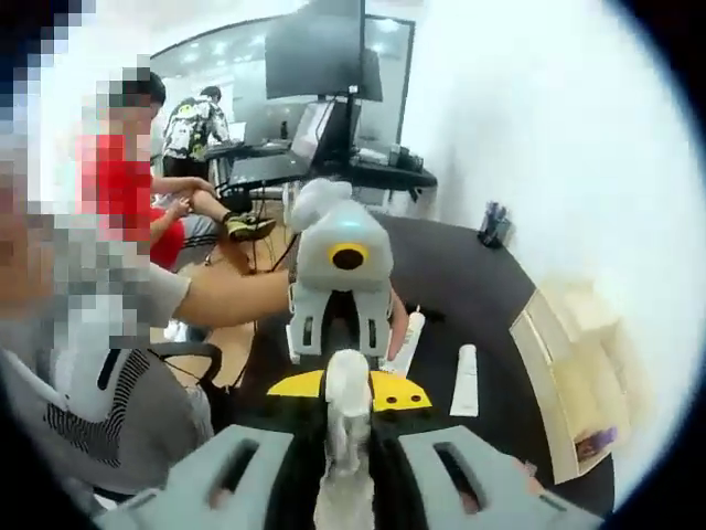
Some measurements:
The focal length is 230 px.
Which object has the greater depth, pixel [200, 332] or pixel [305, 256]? pixel [200, 332]
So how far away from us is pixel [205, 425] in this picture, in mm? 345
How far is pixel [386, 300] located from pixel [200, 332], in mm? 1303
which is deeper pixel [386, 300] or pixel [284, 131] pixel [284, 131]
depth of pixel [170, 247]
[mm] 749
